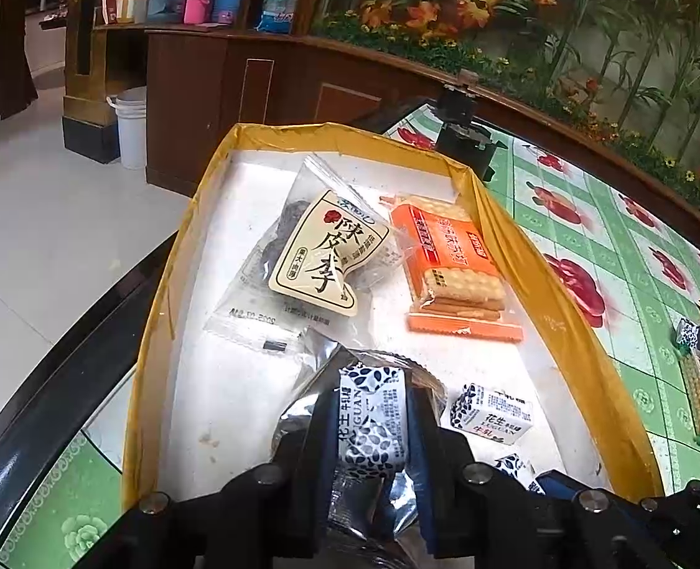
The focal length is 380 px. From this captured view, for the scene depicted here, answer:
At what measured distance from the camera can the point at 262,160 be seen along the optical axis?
262 millimetres

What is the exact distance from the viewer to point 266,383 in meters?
0.153

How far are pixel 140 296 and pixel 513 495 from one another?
183mm

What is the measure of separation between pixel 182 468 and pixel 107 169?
203.2 cm

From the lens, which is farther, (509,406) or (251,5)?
(251,5)

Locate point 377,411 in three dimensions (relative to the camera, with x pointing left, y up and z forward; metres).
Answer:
(-0.008, -0.038, 0.112)

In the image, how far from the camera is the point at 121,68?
1.424 metres

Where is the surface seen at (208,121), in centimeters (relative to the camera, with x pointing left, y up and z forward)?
(54.9, 62.7, 131.0)

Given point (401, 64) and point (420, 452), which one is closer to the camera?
point (420, 452)

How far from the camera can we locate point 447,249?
22.7 cm

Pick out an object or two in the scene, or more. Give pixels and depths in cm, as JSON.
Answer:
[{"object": "silver packet", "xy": [327, 373], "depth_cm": 13.8}]

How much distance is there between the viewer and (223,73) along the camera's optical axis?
117.1cm

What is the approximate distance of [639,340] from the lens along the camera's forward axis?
25.3 centimetres

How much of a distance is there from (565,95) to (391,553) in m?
1.435

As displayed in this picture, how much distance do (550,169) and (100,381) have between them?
24.86 inches

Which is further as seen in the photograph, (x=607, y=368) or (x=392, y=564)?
(x=607, y=368)

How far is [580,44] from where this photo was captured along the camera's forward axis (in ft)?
3.111

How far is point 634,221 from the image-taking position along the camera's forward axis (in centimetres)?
49.4
